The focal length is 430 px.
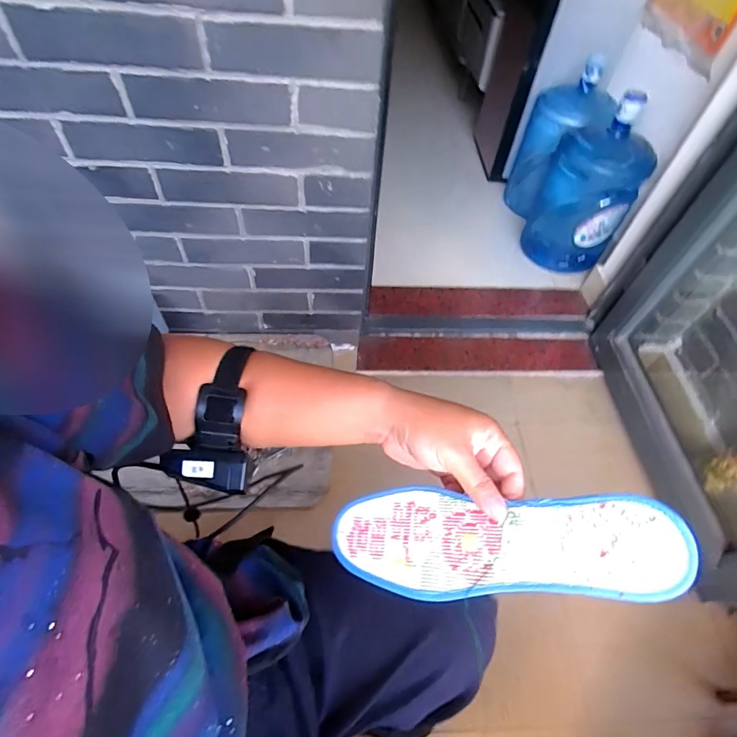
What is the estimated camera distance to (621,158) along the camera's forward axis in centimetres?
119.6

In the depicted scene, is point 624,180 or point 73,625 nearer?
point 73,625

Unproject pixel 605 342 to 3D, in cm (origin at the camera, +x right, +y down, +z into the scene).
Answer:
(66.6, -7.3, 119.8)

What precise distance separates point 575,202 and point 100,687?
1503 mm

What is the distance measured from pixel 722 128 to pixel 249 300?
1.085 metres

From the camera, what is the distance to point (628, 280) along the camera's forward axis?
114.6 centimetres

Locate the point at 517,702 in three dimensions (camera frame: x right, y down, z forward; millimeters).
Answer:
(279, 628, 799)

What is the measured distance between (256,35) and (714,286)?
107.7 centimetres

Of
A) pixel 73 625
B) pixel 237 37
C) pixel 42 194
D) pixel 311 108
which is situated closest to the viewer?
pixel 73 625

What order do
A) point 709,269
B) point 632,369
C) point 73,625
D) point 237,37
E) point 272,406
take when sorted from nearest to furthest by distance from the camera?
point 73,625 < point 272,406 < point 237,37 < point 709,269 < point 632,369

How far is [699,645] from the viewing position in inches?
33.49

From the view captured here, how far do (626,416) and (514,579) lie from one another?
3.372ft

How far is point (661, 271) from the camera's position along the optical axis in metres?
1.026

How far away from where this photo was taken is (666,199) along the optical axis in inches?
42.12

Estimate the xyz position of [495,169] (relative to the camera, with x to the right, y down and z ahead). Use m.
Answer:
(0.514, -0.806, 1.728)

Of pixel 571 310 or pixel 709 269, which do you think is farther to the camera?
pixel 571 310

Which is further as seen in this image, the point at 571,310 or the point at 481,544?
the point at 571,310

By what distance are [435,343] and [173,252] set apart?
2.484 ft

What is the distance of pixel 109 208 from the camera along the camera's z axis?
0.751 metres

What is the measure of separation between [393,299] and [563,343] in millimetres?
541

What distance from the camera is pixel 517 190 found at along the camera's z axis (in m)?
1.596

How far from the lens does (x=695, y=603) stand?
2.848ft

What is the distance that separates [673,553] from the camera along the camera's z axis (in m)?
0.256
